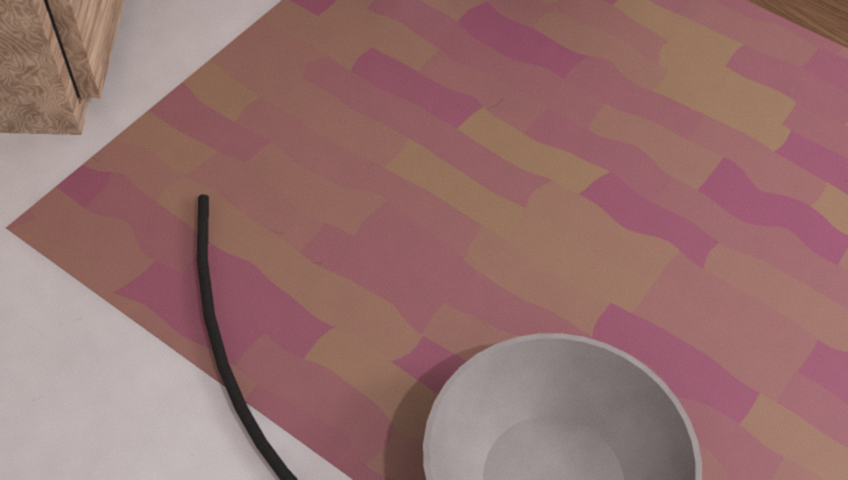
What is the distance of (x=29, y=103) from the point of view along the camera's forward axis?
628mm

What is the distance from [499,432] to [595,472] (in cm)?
5.1

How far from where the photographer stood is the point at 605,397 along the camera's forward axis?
0.54m

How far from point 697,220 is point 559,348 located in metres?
0.14

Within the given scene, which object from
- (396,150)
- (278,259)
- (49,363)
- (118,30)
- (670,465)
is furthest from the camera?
(118,30)

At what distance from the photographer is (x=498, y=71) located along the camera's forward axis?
690mm

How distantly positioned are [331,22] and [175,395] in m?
0.28

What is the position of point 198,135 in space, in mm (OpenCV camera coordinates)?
(-137, -64, 652)

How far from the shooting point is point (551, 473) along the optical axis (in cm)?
52.7

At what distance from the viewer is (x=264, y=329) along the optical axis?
0.57m

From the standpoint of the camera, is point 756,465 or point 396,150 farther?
point 396,150

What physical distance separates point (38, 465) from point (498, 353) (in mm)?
233

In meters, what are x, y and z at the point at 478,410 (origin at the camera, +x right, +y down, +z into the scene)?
(0.027, 0.085, 0.534)

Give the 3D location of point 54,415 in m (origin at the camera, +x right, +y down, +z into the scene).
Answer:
(-0.187, 0.089, 0.543)

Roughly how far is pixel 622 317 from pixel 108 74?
35.5 centimetres

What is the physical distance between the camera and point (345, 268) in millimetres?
599

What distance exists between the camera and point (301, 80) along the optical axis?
2.234 ft

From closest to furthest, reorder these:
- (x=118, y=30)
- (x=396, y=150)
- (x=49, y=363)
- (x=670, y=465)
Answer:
1. (x=670, y=465)
2. (x=49, y=363)
3. (x=396, y=150)
4. (x=118, y=30)

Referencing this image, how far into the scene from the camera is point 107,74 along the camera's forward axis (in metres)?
0.68

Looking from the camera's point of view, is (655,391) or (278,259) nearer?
(655,391)

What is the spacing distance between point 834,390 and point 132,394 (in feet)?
1.20

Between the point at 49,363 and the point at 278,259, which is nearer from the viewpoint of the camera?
the point at 49,363

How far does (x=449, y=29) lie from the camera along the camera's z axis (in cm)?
71.1
